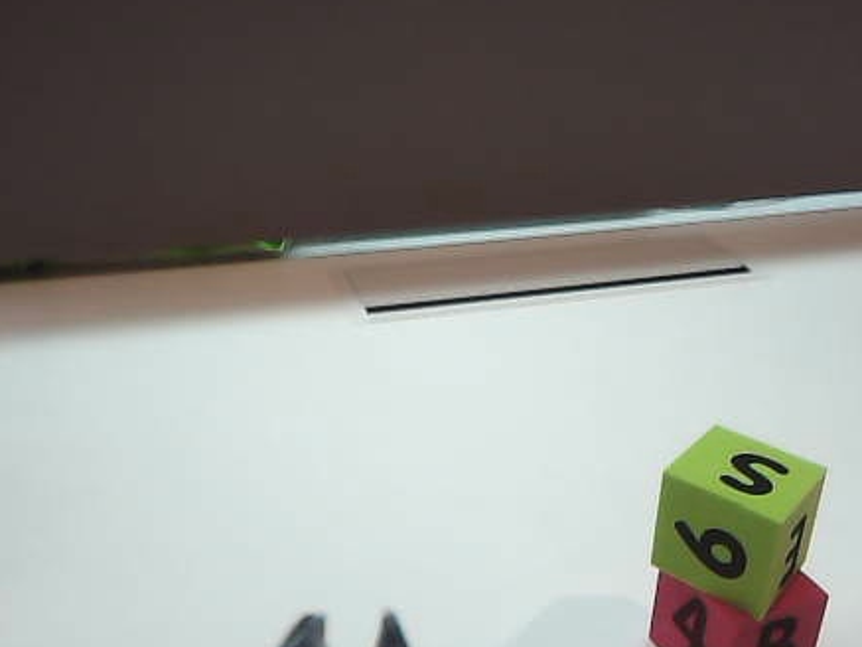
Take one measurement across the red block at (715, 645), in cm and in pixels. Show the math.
Physical span ~ 7.0 cm
Endpoints: (654, 646), (817, 644)
Apparent span = sqrt((817 - 654)**2 + (646 - 644)**2) = 163 px
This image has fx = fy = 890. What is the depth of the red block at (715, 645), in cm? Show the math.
Distance from the camera = focal length * physical span / apparent span = 890 * 7.0 / 163 = 38.2 cm
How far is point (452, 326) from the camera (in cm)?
72.7
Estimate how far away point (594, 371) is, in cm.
66.2
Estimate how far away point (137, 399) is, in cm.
61.1
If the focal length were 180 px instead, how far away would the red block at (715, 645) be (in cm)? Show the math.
Distance from the camera = focal length * physical span / apparent span = 180 * 7.0 / 163 = 7.7 cm
